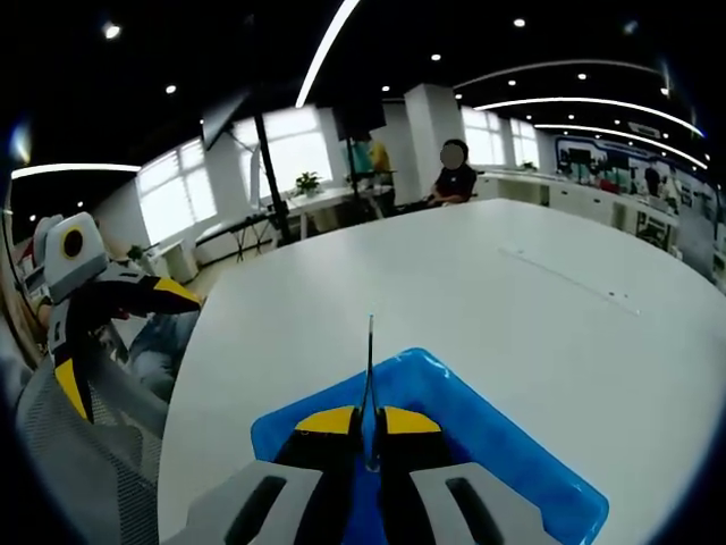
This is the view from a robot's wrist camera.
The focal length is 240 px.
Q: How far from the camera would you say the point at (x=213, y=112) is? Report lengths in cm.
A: 61.0 centimetres
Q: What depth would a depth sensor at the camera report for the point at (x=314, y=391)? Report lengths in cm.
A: 20.0 centimetres
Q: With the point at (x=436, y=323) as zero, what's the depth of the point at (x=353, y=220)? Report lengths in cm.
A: 224.4 centimetres
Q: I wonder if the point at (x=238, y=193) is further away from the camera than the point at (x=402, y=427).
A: yes
